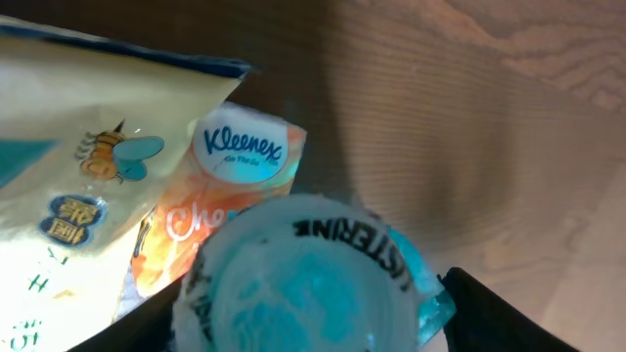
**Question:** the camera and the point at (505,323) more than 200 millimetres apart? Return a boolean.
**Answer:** false

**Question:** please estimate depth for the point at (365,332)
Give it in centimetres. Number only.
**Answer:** 6.0

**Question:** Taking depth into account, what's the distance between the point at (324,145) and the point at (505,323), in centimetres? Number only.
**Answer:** 12.2

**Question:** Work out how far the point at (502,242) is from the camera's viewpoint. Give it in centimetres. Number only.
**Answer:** 36.9

